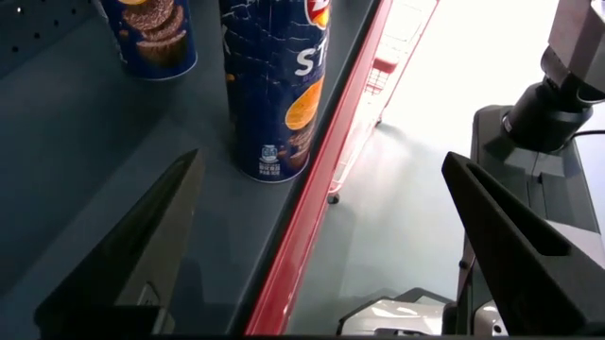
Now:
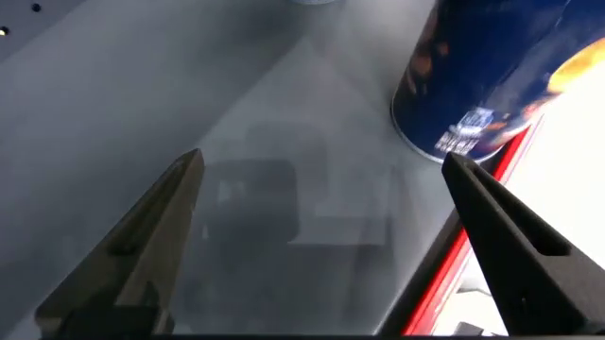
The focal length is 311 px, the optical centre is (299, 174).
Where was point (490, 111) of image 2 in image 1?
[272, 145]
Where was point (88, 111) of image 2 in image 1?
out of view
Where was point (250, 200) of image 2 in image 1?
hidden
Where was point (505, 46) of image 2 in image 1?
[257, 111]
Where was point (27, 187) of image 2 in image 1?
out of view
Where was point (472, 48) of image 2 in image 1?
[245, 113]
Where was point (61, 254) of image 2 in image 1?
out of view
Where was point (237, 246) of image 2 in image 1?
hidden
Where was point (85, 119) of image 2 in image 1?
out of view
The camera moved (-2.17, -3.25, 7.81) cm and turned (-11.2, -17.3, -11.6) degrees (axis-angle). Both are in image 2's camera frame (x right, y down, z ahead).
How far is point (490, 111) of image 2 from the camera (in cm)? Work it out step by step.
In image 1: (272, 145)
Lens distortion: small
With the camera's turn undone = (272, 145) rotated by (11.2, 17.3, 11.6) degrees = (381, 85)
Shift in x = 381 - 490 = -109 px
Pixels from centre = 381 - 299 = 82 px
Depth = (focal length * move right - pixels from centre * move ahead) / shift = (311 * (-2.17) - 82 * 7.81) / (-109) = (-674.87 - 640.42) / (-109) = -1315.29 / (-109) = 12.1 cm
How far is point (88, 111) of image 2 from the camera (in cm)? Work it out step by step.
In image 1: out of view, so can't triangulate
Depth ~ 19.7 cm
